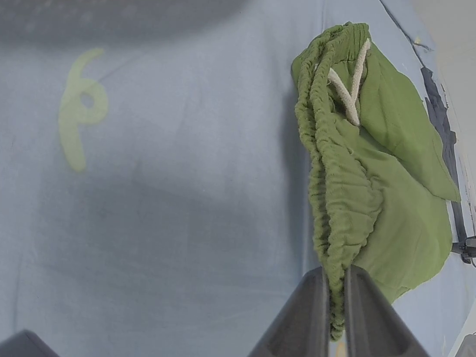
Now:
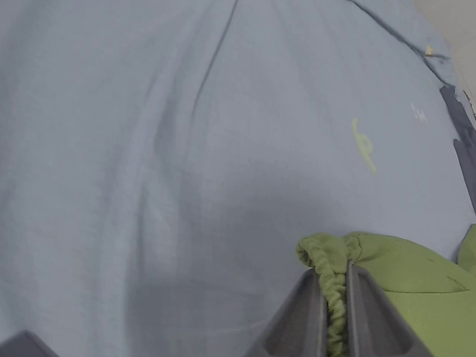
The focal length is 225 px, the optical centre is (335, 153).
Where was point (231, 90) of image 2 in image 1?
[337, 5]
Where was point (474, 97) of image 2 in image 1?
[449, 91]
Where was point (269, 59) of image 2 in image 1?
[345, 2]
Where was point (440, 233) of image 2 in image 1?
hidden
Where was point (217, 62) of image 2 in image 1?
out of view
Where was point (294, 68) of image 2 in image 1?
[353, 10]
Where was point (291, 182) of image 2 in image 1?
hidden
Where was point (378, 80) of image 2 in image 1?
[384, 37]
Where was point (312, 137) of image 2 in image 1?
hidden
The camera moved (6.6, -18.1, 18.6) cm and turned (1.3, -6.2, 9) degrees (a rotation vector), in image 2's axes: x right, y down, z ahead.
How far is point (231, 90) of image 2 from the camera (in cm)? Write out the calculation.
Same point in image 1: (337, 5)
Lens distortion: too large to triangulate
Depth by eye ≈ 12.7 cm
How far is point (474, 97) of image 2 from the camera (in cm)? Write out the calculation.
Same point in image 1: (449, 91)
Lens distortion: too large to triangulate
Depth by eye ≈ 98.4 cm
